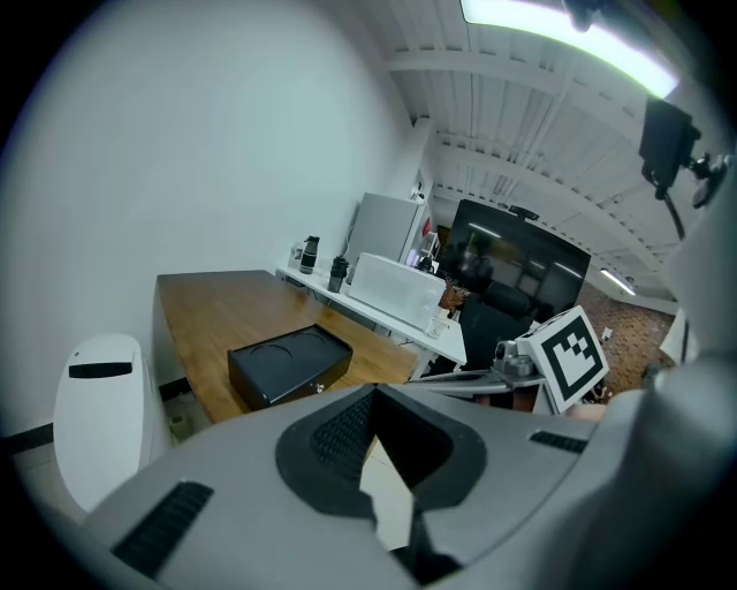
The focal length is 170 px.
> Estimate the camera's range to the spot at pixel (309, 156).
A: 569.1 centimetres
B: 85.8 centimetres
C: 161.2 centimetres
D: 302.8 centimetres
B
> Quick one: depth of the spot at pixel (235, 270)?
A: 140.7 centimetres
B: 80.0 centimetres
B
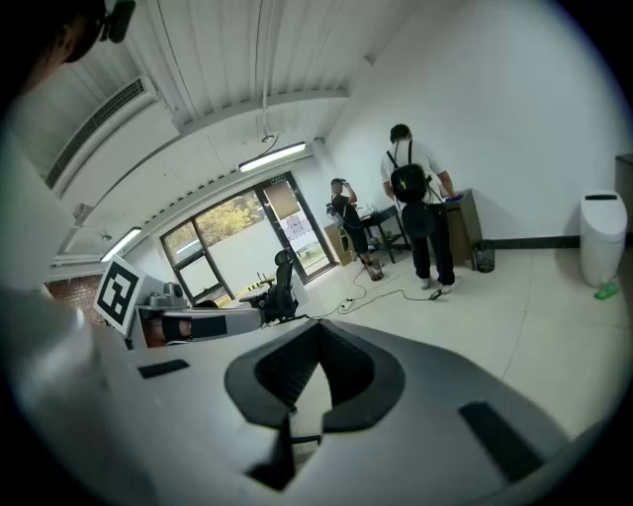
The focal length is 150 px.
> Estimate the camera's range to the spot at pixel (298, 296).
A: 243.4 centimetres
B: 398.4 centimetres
A
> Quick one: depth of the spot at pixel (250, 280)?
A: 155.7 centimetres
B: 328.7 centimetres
B
